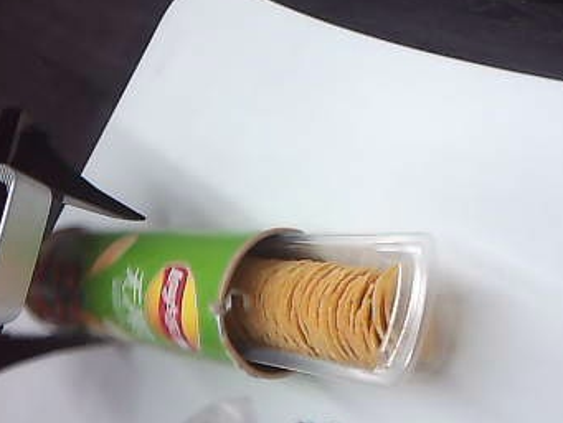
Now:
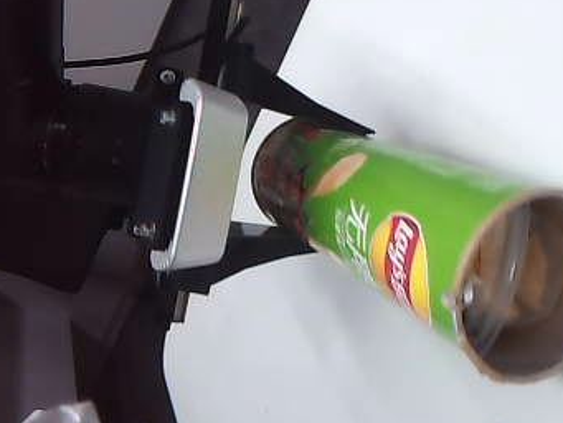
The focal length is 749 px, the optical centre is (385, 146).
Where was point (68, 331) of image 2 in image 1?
out of view
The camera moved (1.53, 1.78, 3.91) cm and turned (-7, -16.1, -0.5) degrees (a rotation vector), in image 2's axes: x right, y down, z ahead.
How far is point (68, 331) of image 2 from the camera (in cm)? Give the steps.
Match in image 1: out of view, so can't triangulate
Depth ≈ 294.4 cm
